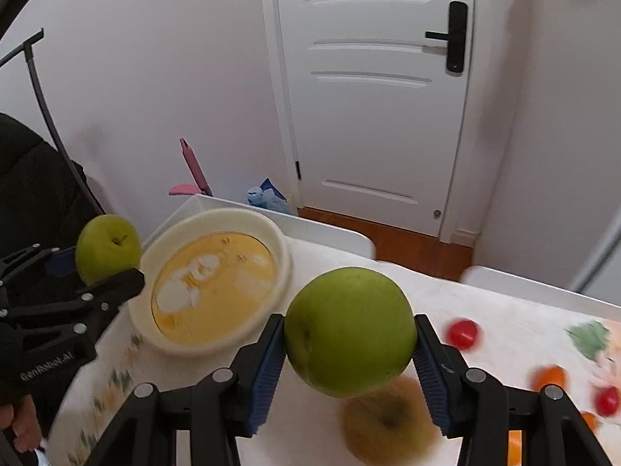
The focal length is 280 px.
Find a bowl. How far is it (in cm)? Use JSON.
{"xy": [248, 222], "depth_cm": 32.9}
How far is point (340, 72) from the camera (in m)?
0.935
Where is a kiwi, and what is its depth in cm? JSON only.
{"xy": [387, 428], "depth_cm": 14.5}
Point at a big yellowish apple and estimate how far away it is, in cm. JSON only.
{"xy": [349, 325], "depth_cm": 9.3}
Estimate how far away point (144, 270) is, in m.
0.275
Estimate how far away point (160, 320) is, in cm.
25.0
